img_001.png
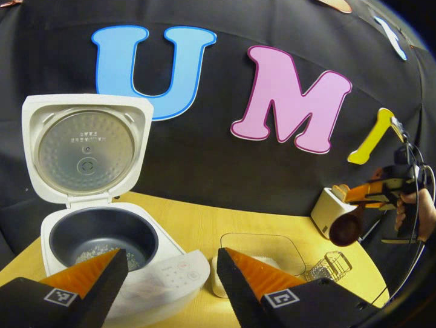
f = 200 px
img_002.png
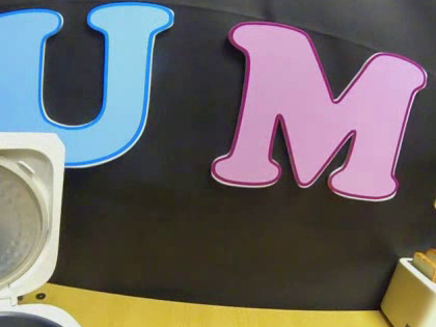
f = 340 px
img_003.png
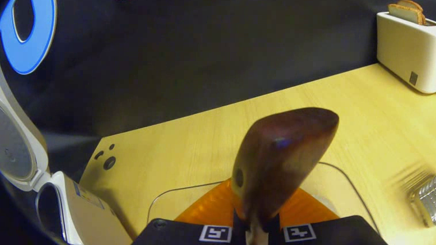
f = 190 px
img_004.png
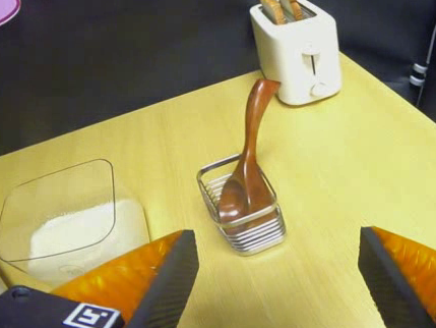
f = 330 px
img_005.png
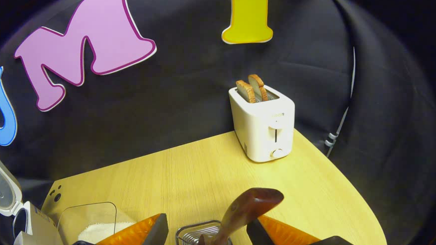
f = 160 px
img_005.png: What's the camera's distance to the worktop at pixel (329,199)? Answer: 24.9 centimetres
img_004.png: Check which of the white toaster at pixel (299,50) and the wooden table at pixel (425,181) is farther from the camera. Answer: the white toaster
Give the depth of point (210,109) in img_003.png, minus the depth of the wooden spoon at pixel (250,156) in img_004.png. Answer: 8.1 centimetres
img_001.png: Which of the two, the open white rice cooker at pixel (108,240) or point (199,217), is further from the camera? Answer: point (199,217)
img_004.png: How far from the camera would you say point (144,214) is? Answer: 49.2 centimetres
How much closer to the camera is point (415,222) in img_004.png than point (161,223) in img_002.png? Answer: 21.9 centimetres
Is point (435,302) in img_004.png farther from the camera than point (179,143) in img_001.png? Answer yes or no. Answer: no
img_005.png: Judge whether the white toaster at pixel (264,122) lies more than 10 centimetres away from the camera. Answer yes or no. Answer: yes
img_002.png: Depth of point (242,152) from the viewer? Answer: 53.4 centimetres
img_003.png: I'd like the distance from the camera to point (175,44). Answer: 27.7 centimetres
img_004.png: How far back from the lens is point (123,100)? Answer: 67.2 centimetres
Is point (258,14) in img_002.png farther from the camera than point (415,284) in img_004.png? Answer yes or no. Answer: yes
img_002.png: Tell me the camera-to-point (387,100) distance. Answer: 51.0 centimetres
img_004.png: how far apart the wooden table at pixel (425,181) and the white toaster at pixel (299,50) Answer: 30.5 centimetres
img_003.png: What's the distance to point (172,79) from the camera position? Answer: 34.7 centimetres
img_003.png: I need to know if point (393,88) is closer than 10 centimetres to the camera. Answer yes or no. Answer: no
